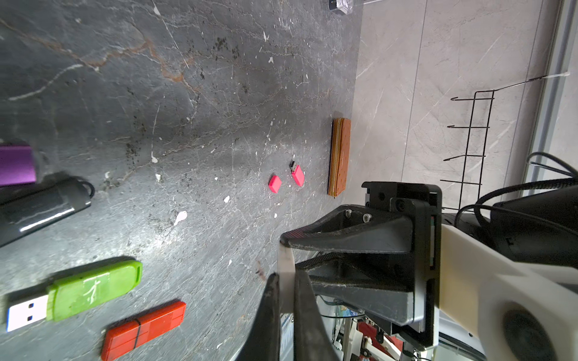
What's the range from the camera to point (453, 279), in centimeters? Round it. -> Roughly 12 centimeters.
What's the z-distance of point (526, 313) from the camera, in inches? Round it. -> Roughly 3 inches.
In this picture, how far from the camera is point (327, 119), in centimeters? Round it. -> Roughly 47 centimeters.
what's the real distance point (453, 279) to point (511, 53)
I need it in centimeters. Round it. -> Roughly 76 centimeters.
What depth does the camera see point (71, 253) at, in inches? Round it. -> Roughly 4 inches.
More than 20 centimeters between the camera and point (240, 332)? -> Yep.
